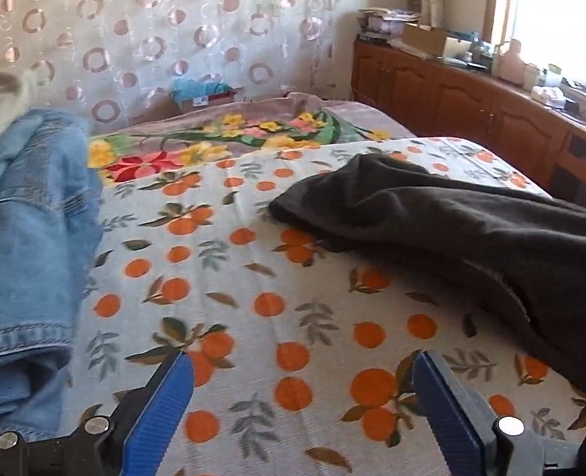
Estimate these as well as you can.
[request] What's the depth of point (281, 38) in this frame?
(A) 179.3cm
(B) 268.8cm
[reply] (A) 179.3cm
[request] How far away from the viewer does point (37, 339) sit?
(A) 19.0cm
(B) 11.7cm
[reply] (B) 11.7cm
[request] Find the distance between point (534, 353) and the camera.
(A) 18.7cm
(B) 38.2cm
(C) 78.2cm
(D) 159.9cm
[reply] (A) 18.7cm
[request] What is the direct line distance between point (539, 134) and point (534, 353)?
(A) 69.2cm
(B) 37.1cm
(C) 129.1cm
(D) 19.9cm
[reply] (C) 129.1cm
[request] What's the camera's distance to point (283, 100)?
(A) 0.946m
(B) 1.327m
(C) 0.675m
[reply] (B) 1.327m
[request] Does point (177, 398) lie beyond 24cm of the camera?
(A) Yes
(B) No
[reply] (B) No
